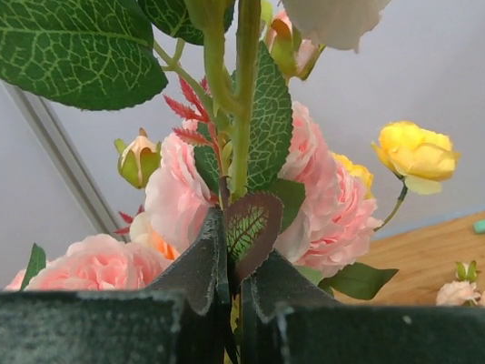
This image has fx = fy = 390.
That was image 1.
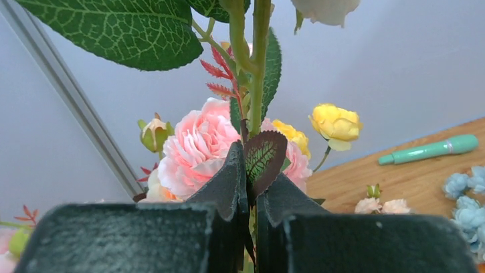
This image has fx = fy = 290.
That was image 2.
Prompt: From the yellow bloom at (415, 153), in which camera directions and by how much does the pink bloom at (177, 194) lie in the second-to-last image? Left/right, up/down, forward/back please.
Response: 13.9 cm left, 2.1 cm down, 10.7 cm back.

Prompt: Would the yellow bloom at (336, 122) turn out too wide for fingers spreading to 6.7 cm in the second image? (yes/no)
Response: No.

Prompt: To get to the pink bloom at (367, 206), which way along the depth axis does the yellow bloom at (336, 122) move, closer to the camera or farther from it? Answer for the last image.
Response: Farther.

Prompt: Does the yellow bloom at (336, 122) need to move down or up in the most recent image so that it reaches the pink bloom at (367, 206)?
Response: Down.

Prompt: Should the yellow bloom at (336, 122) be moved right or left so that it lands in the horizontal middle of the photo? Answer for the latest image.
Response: Left.

